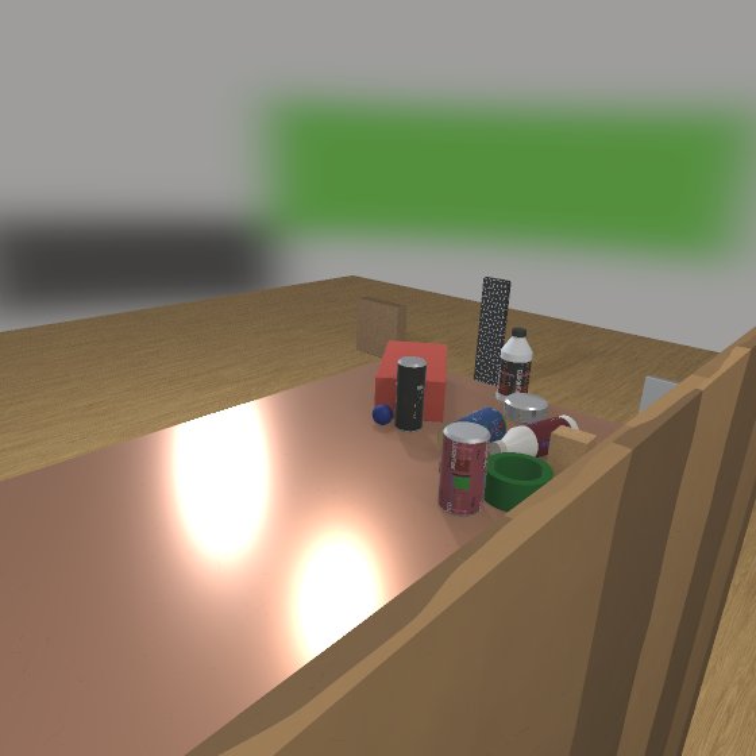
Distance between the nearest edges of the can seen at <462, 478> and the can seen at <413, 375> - 8.5 in
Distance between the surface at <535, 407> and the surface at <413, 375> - 10.4 in
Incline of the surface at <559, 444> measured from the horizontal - 90 degrees
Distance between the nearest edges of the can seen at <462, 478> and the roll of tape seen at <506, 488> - 0.4 in
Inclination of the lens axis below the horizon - 20 degrees
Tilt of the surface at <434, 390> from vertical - 0 degrees
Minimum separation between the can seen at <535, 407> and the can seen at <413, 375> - 7.1 in
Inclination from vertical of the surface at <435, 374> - 89 degrees
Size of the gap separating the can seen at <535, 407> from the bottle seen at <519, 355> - 0.8 in
